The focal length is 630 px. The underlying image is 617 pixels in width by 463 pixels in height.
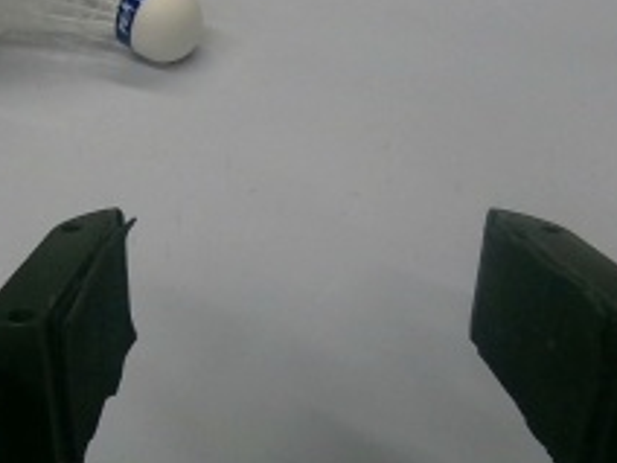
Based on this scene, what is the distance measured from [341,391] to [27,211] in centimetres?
11.2

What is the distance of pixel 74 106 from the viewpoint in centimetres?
22.4

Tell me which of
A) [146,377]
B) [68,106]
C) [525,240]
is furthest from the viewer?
[68,106]

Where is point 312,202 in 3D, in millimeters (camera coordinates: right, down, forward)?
(1, -9, 192)

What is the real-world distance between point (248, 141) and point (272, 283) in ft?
0.19

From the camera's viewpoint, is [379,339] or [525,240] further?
[379,339]

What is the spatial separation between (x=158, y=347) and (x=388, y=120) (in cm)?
10.8

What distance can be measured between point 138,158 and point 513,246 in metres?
0.14

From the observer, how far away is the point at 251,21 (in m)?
0.26

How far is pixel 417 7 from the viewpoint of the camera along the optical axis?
0.850 feet

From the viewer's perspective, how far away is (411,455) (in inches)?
5.57

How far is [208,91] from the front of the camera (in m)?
0.23

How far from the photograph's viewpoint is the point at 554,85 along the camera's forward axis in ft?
0.74

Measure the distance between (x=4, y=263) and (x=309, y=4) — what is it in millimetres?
161

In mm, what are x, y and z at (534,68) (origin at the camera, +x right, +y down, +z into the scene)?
(79, -58, 232)

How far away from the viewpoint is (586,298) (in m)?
0.08

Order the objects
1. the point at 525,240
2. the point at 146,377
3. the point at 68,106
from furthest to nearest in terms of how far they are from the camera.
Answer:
the point at 68,106
the point at 146,377
the point at 525,240

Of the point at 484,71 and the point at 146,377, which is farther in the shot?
the point at 484,71

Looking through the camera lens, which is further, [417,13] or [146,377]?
[417,13]

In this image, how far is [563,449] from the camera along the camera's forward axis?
0.09 m

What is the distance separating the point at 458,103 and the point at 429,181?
0.129 ft

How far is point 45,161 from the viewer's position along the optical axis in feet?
0.68

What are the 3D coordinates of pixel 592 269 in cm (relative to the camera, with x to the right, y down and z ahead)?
(3.7, 0.5, 8.5)
